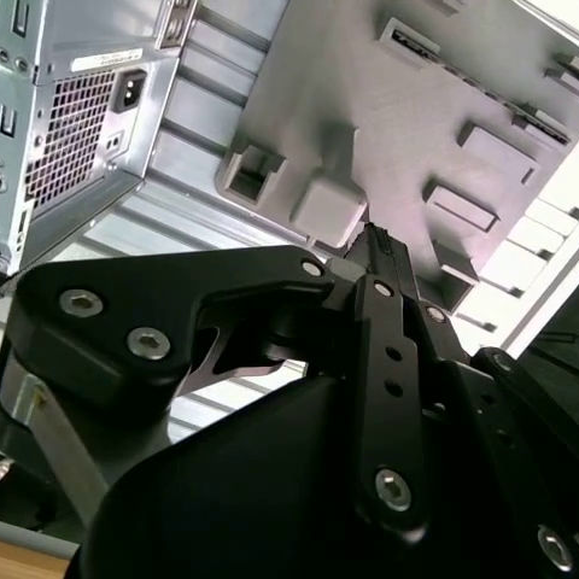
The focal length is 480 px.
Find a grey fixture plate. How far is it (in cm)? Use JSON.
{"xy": [327, 77], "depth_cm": 32.0}
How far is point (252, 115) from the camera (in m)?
0.334
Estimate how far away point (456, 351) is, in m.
0.118
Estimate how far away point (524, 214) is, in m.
0.362
